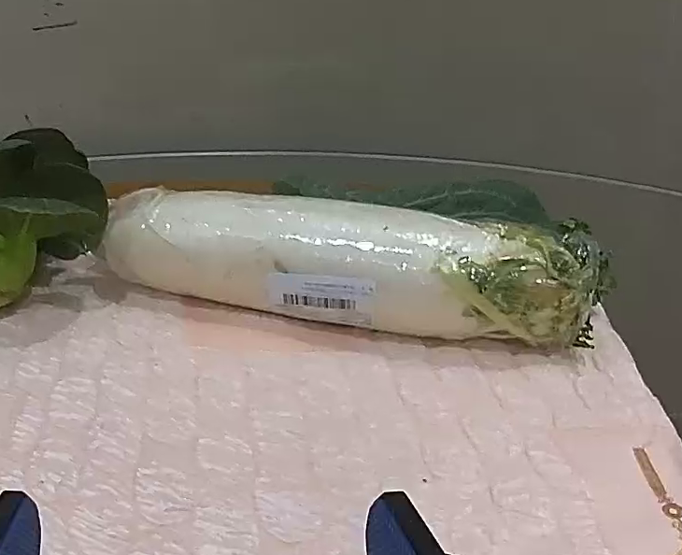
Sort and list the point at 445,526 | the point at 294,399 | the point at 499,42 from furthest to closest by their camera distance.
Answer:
the point at 499,42
the point at 294,399
the point at 445,526

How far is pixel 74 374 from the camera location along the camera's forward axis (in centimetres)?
29.0

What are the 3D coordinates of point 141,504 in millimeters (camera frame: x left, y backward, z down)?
(84, -224, 98)

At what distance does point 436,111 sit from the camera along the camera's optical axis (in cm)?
62.3

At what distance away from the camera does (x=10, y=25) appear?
0.515 meters

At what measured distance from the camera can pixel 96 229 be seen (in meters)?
0.338

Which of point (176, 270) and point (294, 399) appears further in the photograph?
point (176, 270)

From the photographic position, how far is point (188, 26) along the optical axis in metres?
0.551

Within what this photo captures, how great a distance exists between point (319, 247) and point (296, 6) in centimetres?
35.6

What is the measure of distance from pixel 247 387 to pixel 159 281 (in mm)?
94

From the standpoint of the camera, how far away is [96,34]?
53.9 centimetres

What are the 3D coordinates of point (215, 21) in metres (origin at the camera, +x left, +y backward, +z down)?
(0.116, -0.552, -0.270)

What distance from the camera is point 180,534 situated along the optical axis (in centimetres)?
21.3

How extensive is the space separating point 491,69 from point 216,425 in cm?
50.9

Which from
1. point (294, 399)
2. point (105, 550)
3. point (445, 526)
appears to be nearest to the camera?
point (105, 550)

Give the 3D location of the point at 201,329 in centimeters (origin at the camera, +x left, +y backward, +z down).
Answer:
(8.3, -33.3, 3.1)

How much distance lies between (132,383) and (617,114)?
0.631 meters

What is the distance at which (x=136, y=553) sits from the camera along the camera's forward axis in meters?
0.202

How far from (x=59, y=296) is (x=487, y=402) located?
0.910ft

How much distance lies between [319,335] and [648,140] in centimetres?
56.8

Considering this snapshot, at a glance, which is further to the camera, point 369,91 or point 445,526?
point 369,91

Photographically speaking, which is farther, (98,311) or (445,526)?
(98,311)

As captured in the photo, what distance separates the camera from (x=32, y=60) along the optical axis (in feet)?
1.771
